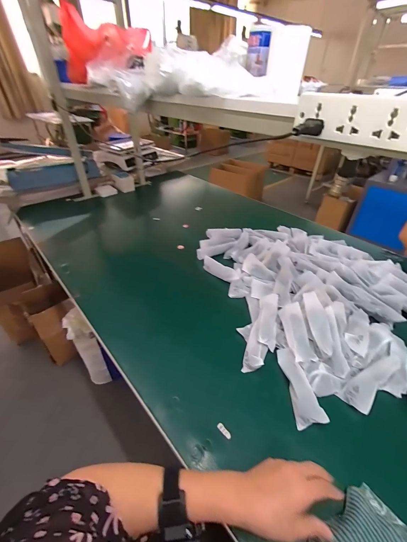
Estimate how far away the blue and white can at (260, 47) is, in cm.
56.3
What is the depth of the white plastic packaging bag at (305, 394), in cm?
49.7
